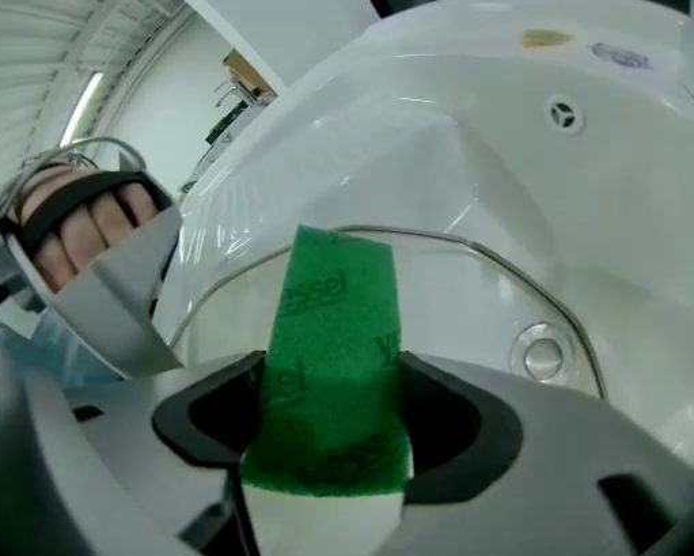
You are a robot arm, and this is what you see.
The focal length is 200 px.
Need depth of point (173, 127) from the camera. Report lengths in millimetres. 1361
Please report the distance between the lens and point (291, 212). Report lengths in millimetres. 191
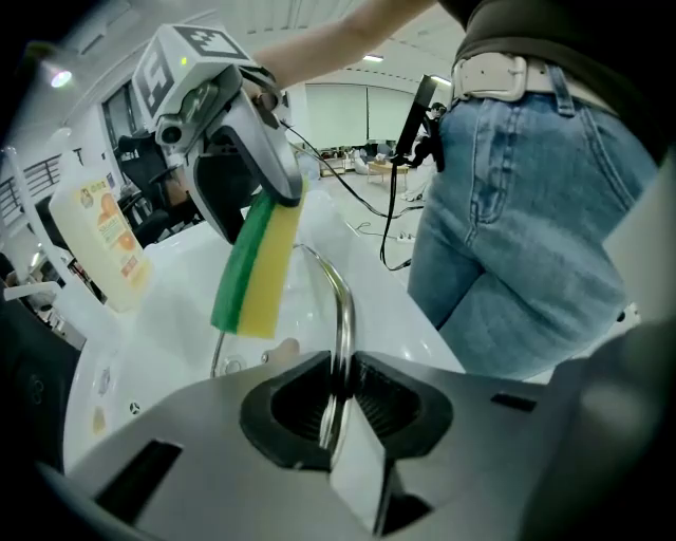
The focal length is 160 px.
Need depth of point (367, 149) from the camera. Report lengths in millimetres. 3316
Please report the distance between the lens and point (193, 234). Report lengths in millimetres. 271
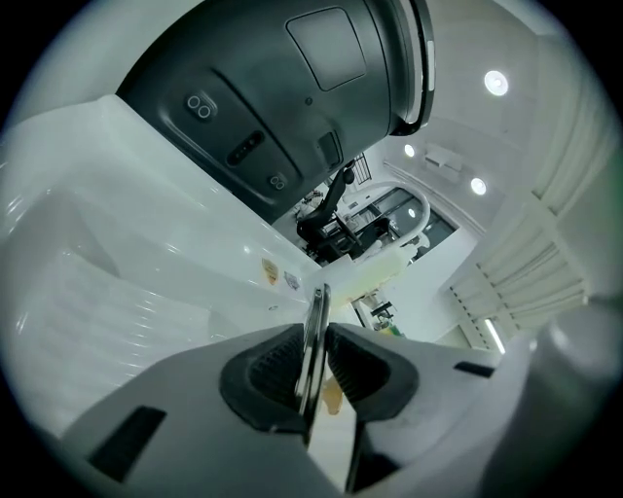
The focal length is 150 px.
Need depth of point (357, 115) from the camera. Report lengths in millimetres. 277
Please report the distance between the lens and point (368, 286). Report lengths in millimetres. 333
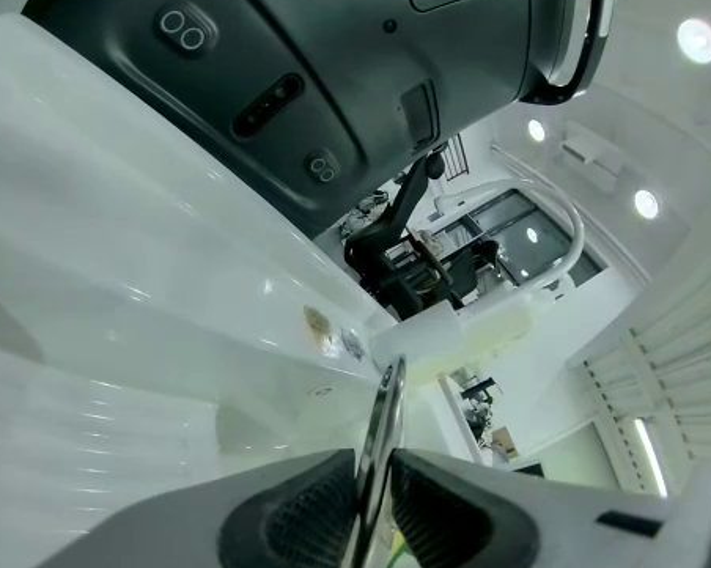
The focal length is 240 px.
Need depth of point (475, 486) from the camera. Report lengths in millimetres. 50
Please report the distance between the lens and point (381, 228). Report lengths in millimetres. 1227
